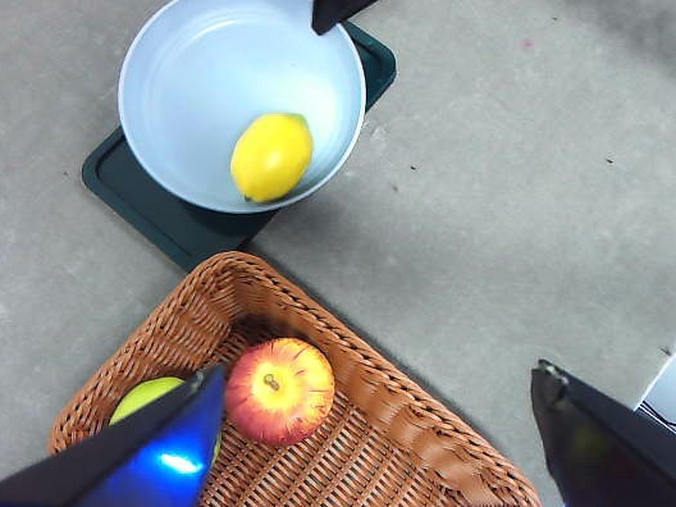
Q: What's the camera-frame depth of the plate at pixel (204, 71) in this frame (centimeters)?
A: 51.4 cm
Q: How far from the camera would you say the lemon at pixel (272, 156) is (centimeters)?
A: 45.4 cm
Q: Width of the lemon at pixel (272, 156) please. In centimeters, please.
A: 6.3 cm
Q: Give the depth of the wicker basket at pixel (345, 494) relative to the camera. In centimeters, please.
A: 42.6 cm
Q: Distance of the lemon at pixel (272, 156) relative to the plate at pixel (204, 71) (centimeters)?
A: 12.7 cm
